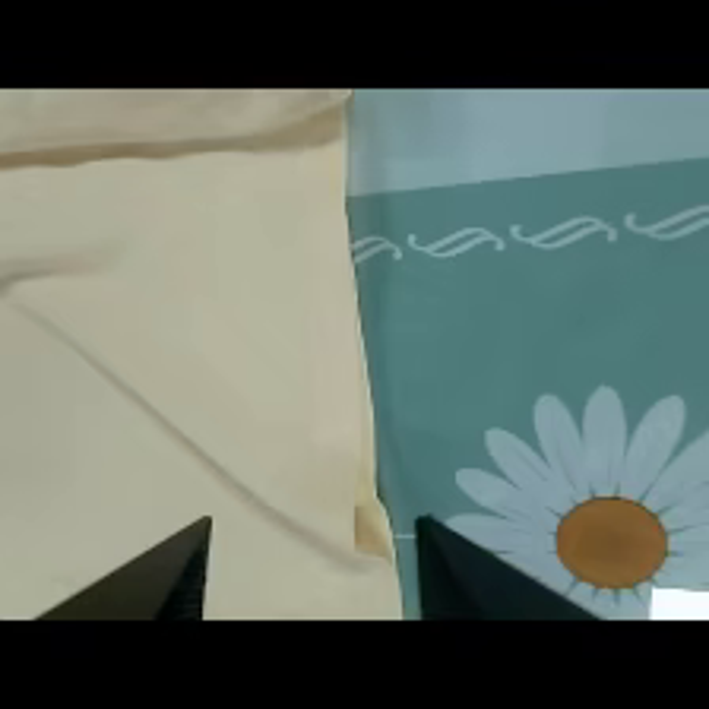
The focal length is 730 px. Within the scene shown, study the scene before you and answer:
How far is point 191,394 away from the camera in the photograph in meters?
0.319

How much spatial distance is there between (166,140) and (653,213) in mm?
180

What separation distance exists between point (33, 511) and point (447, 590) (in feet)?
0.868

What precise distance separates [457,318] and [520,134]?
0.068m

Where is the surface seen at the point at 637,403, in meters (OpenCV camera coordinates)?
(0.121, 0.004, 0.267)

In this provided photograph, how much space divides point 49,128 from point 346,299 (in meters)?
0.139

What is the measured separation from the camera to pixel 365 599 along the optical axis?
0.321m

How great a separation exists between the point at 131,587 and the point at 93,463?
0.214 m

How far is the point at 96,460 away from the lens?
34.7 centimetres

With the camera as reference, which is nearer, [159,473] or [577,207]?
[577,207]

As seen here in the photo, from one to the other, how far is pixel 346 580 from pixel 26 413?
6.73 inches

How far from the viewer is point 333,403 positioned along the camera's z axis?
30.0 centimetres

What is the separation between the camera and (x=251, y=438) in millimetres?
318

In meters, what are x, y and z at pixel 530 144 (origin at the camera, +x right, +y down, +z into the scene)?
(0.076, -0.085, 0.247)

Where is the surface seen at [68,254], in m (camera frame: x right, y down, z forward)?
(-0.104, -0.060, 0.313)

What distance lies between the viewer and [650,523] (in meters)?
0.280

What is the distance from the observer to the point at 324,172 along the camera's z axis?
270 mm

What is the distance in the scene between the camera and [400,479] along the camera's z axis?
0.304 m

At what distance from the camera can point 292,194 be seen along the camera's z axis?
0.907 feet
